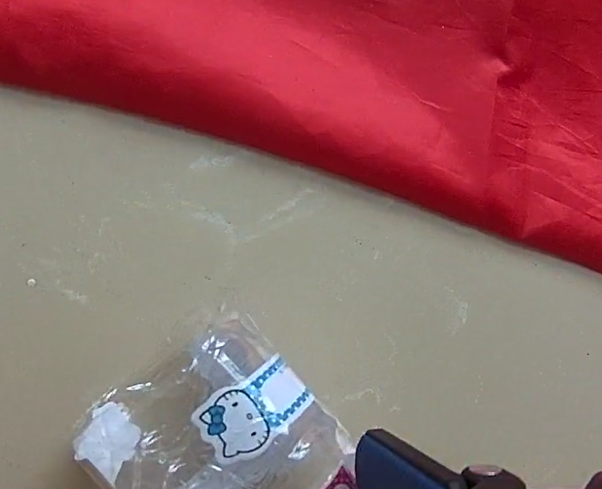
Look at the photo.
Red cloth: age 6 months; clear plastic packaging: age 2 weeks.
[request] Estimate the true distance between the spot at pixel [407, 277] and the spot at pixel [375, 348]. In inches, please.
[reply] 1.2
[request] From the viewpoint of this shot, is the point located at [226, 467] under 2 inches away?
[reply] No.
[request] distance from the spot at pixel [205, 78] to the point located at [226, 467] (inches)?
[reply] 5.3
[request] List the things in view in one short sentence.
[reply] There is a red cloth, clear plastic packaging with a cat sticker, and a dark object at the bottom edge, all over a beige surface.
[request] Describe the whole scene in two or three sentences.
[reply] A shiny red cloth covers the top of a beige, scuffed surface. Below it lies crinkled clear plastic packaging with a cartoon cat sticker, and part of a dark object shows at the bottom edge.
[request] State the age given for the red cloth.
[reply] 6 months
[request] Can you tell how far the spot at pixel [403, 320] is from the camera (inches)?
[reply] 9.1
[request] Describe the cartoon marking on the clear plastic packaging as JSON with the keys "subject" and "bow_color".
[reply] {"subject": "white cartoon cat face", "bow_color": "blue"}
